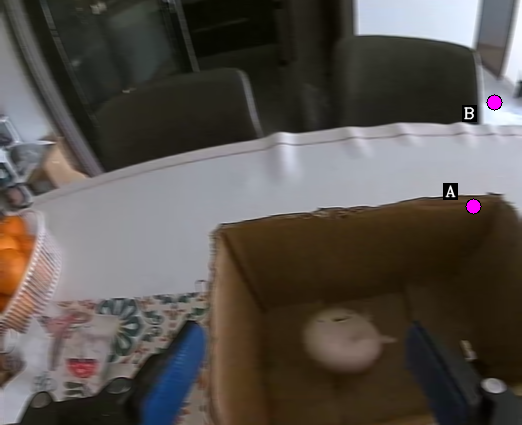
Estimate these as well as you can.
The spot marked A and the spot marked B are 2.54 m apart.
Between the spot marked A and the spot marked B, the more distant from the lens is the spot marked B.
